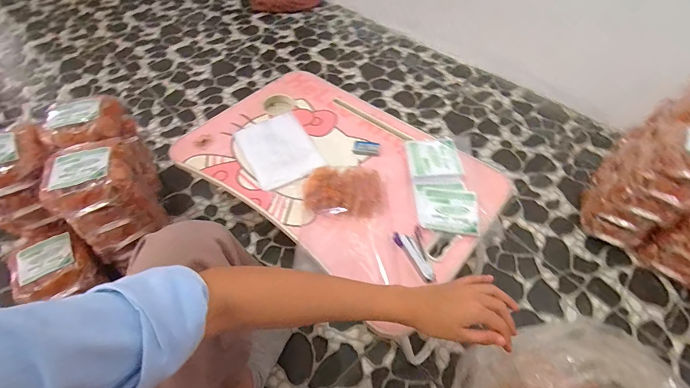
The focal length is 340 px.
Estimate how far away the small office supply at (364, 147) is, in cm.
70.1
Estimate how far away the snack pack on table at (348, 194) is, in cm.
60.4
